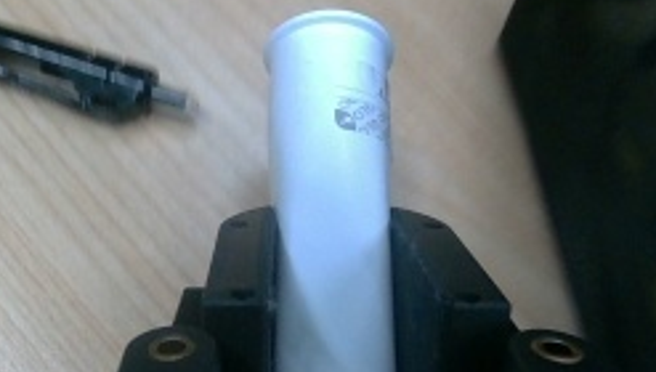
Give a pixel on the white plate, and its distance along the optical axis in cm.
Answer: Not in this picture
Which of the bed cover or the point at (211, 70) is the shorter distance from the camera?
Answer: Can't see any bed cover
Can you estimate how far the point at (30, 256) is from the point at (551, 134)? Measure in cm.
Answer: 12.8 cm
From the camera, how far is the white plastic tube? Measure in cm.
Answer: 9.3 cm
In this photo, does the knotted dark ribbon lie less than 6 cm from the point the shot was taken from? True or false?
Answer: Knotted dark ribbon not visible
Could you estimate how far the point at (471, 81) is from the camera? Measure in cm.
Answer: 17.1 cm
